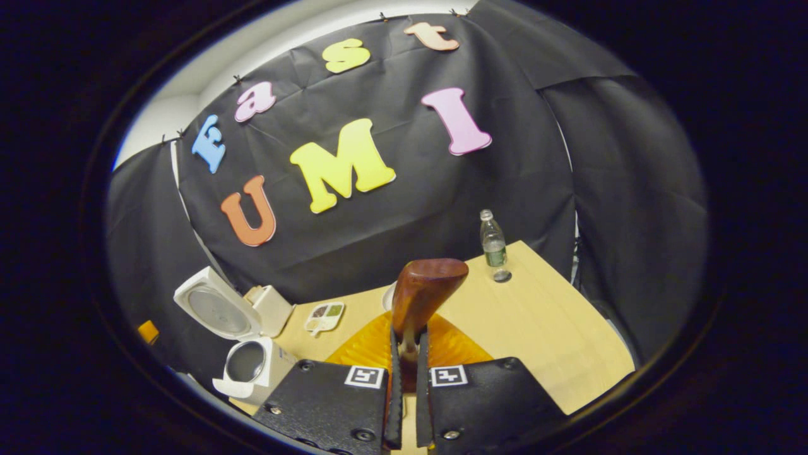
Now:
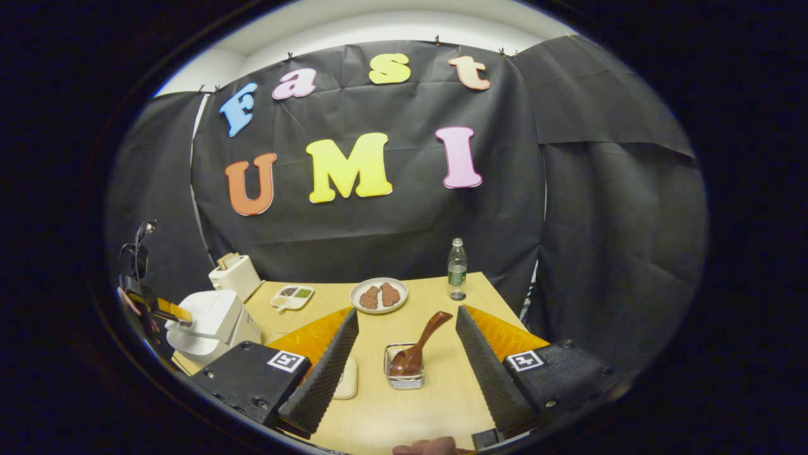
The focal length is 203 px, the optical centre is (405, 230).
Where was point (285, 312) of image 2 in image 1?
[320, 335]
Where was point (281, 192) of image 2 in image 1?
[281, 212]
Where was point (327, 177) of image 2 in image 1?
[322, 182]
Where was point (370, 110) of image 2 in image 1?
[342, 99]
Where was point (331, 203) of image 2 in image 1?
[335, 208]
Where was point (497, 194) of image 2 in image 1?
[512, 150]
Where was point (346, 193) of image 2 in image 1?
[347, 193]
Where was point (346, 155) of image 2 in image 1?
[333, 153]
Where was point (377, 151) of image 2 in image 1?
[365, 139]
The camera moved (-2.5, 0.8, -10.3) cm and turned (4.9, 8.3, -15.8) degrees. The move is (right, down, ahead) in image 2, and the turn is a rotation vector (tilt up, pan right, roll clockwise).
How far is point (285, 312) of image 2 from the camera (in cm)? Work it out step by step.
In image 1: (320, 335)
Lens distortion: too large to triangulate
Depth by eye ≈ 55.1 cm
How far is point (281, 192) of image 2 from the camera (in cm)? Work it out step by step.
In image 1: (281, 212)
Lens distortion: too large to triangulate
Depth by eye ≈ 75.1 cm
